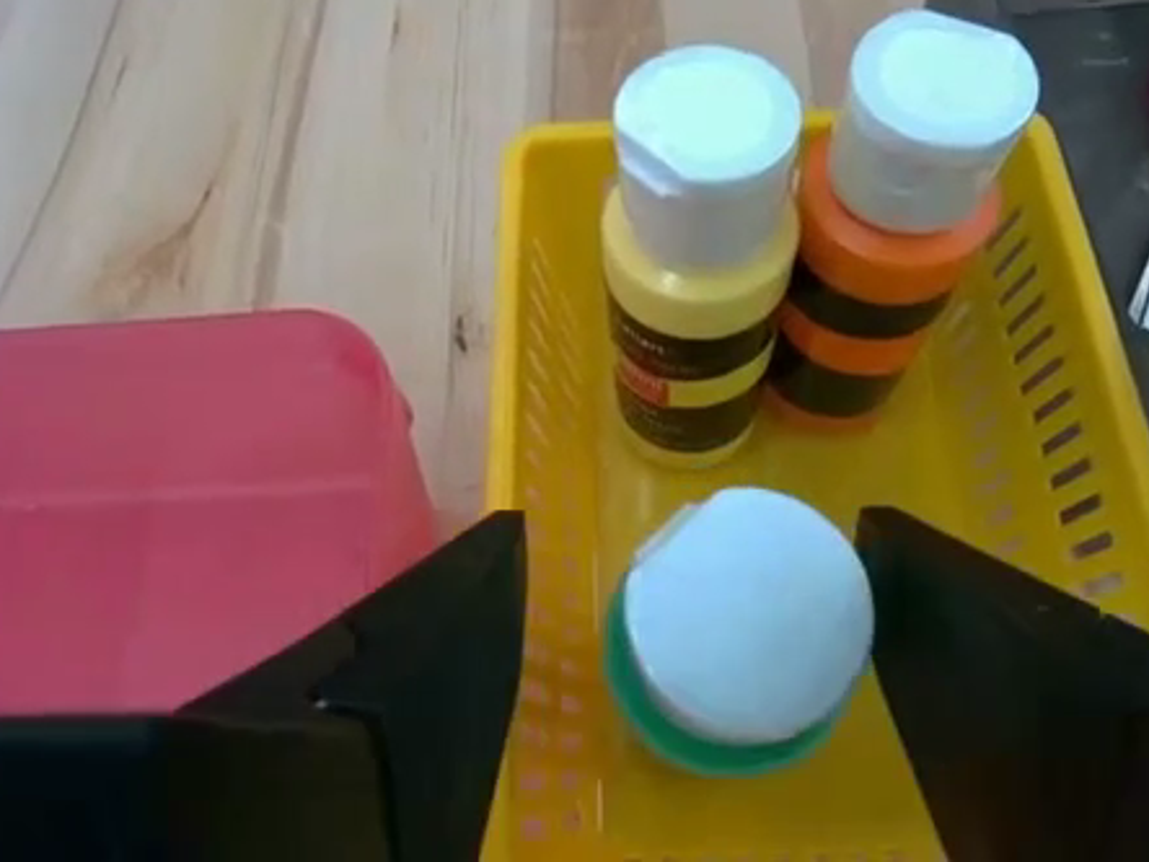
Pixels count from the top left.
Ignore everything else; how wide is the white-capped green paint bottle? Don't use digits.
Answer: three centimetres
Which sits further from the lens, the yellow slotted tray or the white-capped green paint bottle?
Answer: the yellow slotted tray
The yellow slotted tray located at (1103,487) to the white-capped green paint bottle located at (744,630), how far? Don't use digits.
Answer: ten centimetres
